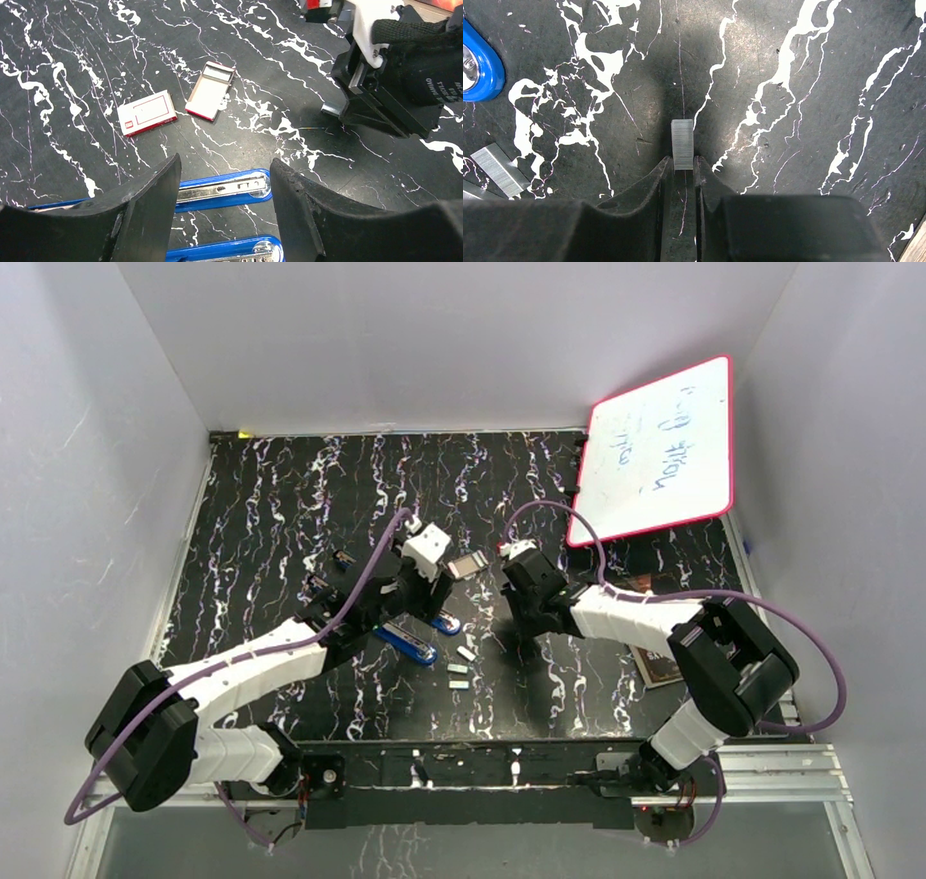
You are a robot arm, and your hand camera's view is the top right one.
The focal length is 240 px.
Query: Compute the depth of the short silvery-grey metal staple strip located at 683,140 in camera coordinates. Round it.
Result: 15 cm
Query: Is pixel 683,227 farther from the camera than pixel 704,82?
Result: yes
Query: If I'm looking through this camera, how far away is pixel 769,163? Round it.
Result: 15 cm
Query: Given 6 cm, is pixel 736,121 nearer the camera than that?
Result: no
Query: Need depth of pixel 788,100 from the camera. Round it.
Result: 14 cm
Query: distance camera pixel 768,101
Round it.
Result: 14 cm
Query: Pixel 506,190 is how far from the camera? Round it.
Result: 15 cm
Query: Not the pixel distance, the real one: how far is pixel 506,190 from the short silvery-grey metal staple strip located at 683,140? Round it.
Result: 12 cm
